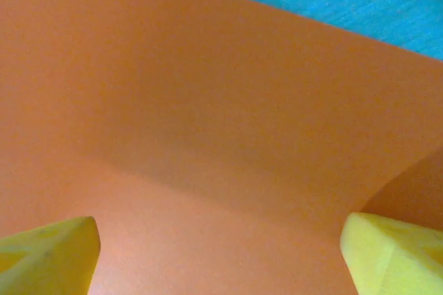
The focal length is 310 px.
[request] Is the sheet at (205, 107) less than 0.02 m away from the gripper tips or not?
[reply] No
